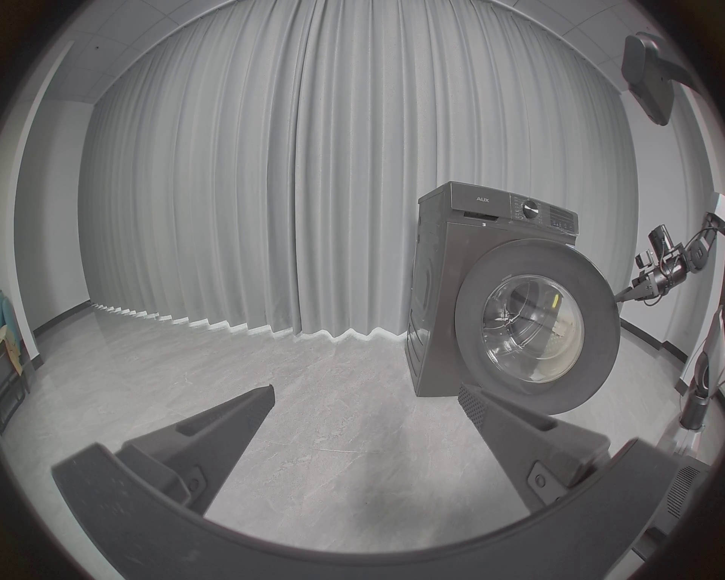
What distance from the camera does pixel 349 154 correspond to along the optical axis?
945 mm

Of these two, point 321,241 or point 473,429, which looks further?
point 321,241

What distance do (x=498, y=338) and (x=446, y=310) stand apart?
27.9 cm

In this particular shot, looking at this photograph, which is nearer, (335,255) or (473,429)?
(473,429)

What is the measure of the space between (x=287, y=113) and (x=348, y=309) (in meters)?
1.220

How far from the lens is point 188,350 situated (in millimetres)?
959

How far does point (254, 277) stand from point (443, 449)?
1.295 metres

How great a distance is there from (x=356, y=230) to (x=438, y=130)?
2.404 feet

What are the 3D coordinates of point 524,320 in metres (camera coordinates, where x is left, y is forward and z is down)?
(-0.672, 0.658, 0.128)

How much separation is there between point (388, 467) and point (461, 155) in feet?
4.856

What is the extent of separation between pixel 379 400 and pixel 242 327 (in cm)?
106.7

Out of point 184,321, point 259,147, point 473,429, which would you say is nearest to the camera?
point 473,429

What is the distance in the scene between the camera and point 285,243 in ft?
3.494

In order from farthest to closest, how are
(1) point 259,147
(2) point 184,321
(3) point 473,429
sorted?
(2) point 184,321, (1) point 259,147, (3) point 473,429

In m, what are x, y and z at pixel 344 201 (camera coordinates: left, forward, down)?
(0.092, 1.019, -0.485)

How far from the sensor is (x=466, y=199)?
0.509 metres

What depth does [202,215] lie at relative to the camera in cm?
100.5

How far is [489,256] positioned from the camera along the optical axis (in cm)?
55.7

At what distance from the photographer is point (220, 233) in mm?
1031

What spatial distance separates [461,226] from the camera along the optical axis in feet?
1.772

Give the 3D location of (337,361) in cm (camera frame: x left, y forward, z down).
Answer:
(12.6, 102.0, 39.0)

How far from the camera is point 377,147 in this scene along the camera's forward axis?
915 millimetres
